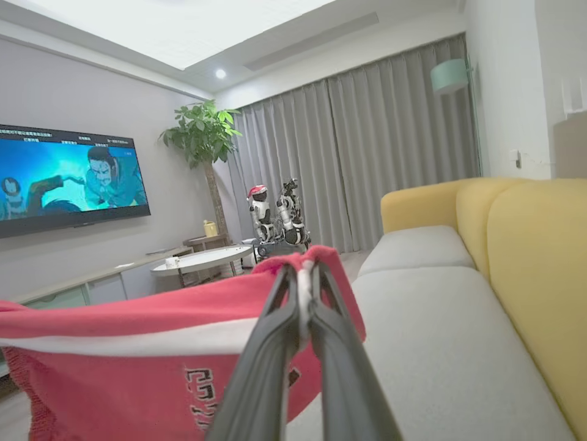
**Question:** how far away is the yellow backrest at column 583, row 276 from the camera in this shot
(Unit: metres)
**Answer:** about 0.44 metres

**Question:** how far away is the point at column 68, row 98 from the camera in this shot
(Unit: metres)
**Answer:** about 2.38 metres

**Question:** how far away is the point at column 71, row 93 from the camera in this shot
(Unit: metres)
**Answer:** about 2.40 metres

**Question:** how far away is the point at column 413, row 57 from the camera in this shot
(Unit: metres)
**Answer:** about 3.19 metres

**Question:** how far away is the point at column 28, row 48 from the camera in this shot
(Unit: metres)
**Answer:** about 2.18 metres

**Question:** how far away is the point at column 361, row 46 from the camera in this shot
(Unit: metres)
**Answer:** about 3.27 metres

